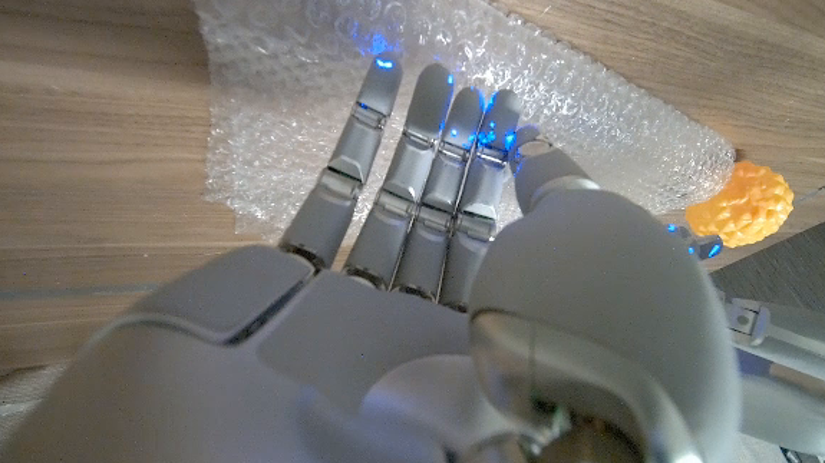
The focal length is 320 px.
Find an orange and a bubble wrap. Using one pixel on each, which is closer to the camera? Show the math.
Orange: pixel (741, 205), depth ≈ 33.3 cm
Bubble wrap: pixel (284, 106), depth ≈ 20.0 cm
Comparison: 20.0 < 33.3
Closer to the camera: bubble wrap
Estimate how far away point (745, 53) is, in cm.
24.2
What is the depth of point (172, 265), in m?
0.325
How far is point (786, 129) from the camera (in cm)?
34.2
